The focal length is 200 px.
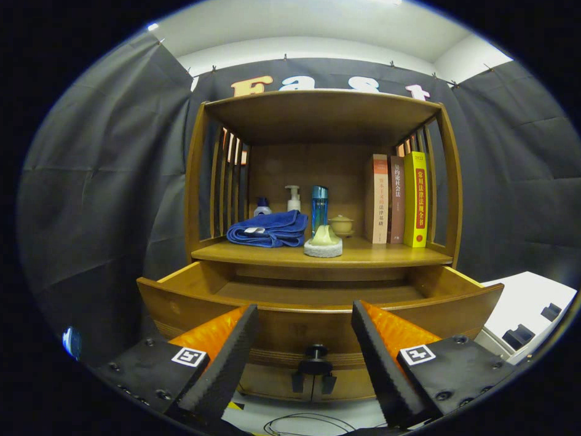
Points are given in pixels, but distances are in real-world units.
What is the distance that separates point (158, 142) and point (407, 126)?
3.935ft

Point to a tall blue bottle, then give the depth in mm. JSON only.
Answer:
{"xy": [320, 206], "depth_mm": 637}

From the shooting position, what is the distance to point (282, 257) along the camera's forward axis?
1.199 ft

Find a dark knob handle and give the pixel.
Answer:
(315, 361)

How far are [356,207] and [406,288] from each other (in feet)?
1.192

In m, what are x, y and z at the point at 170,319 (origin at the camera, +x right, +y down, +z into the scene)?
(-0.183, 0.169, 0.223)

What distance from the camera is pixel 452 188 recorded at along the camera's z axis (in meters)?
0.302

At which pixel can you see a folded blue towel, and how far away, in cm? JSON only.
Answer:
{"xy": [268, 230], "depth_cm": 47.5}

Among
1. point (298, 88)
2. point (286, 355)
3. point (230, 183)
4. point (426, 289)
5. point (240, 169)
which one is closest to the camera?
point (286, 355)

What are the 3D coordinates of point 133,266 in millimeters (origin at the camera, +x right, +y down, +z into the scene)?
(-759, 248, 713)

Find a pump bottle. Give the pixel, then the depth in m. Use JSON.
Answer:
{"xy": [293, 199], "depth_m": 0.672}

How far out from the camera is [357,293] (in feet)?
1.405

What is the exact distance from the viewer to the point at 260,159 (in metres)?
0.725

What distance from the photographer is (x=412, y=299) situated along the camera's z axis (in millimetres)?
358

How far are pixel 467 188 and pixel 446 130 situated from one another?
2.644 ft

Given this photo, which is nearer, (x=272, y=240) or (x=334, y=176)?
(x=272, y=240)

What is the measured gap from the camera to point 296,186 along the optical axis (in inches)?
26.44

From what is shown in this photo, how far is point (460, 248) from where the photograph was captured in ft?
2.667

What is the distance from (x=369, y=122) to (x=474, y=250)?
102.4cm

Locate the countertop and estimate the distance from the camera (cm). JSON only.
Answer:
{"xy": [390, 254], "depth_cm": 36.8}

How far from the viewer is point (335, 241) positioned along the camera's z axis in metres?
0.379

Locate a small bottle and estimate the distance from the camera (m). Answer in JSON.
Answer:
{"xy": [262, 206], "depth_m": 0.683}

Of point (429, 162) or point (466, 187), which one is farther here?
point (466, 187)
